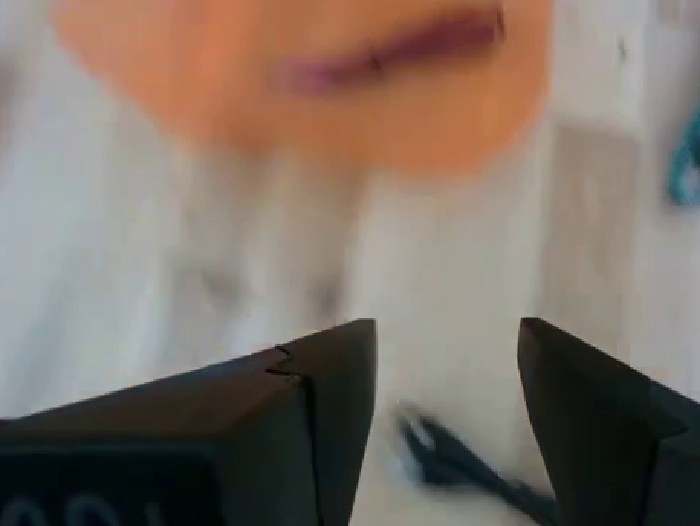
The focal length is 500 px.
So is the bin at x=307, y=52 left of the fingers, or right of them? Tell me briefly.
left
How much farther forward along the tool axis is the bin at x=307, y=52 than the fingertips? Give it in millimeters. Tell me briefly.
I'd say 184 mm.
you need to point at the bin at x=307, y=52 - up or down in your camera picture? Tell me briefly.
It's up.
